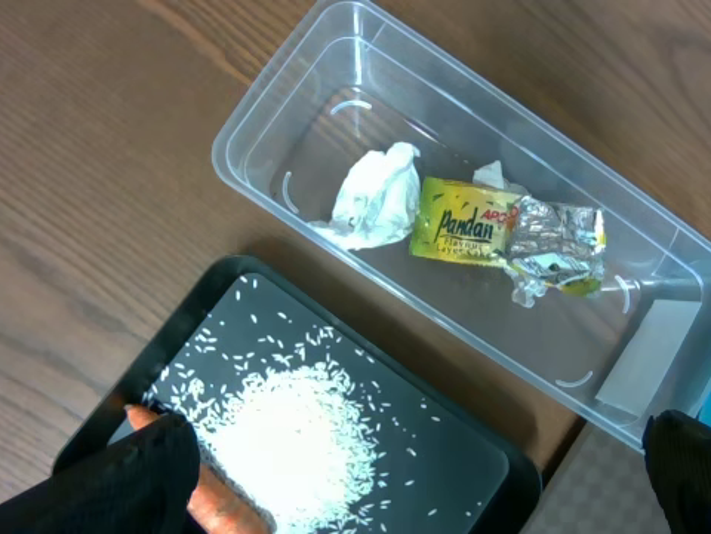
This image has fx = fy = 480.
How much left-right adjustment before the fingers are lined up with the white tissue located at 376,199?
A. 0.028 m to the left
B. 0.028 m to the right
A.

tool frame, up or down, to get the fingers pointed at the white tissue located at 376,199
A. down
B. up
A.

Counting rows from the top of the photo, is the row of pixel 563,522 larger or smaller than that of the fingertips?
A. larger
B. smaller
A.

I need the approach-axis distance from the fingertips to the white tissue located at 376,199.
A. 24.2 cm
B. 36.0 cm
A.

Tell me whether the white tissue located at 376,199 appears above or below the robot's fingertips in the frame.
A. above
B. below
A.

